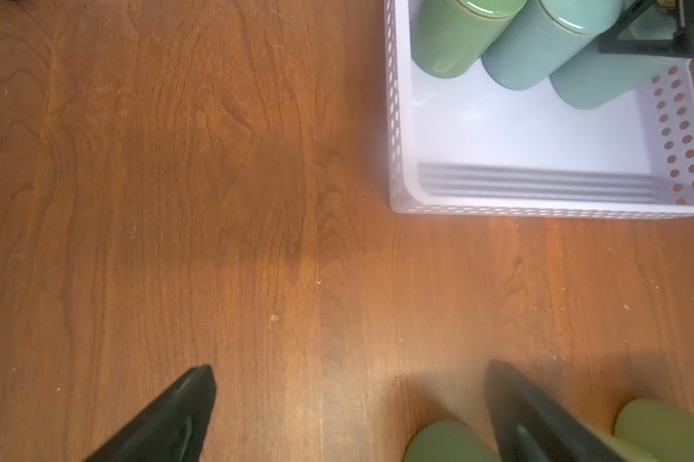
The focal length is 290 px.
Input: Say how far the tool tip is from the blue-grey tea canister at (572, 8). Roughly is fine. Reply in plain English.
Output: The Euclidean distance from the gripper fingertips to the blue-grey tea canister at (572, 8) is 31 cm.
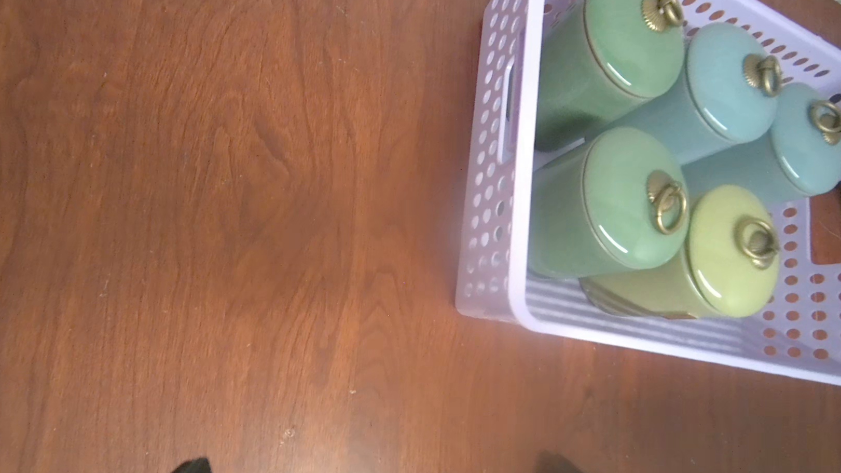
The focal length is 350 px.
Input: Say how far the tool tip is from the yellow-green canister at (717, 280). Roughly is fine. Reply in plain English.
Output: The Euclidean distance from the gripper fingertips to the yellow-green canister at (717, 280) is 24 cm.
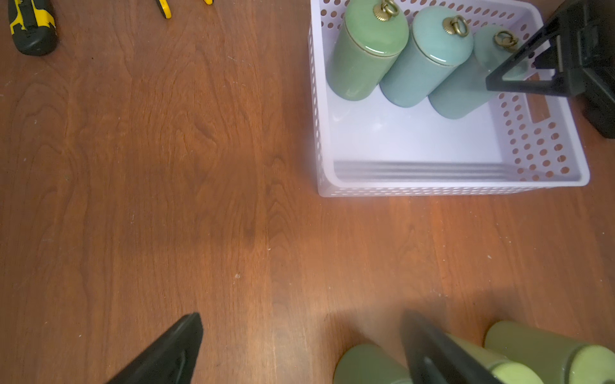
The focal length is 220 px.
Input: Say how far the tool tip is from the green canister at (372, 39). Roughly is fine. Reply in plain English.
Output: The Euclidean distance from the gripper fingertips to the green canister at (372, 39) is 27 cm.
